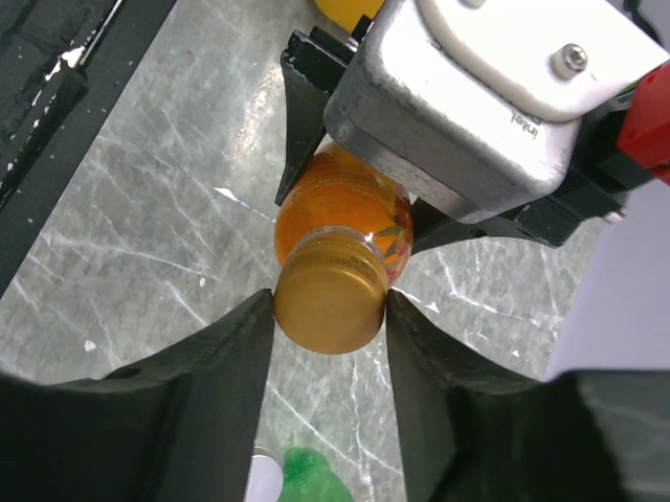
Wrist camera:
Question: To get the green bottle at pixel (310, 481) sharp after focusing on the cap at pixel (333, 282), would the focus have to move farther out?
Answer: yes

Question: If the only one of the green bottle at pixel (310, 481) and the cap at pixel (333, 282) left unmoved is the one nearest the lens, is the green bottle at pixel (310, 481) left unmoved?
Answer: no

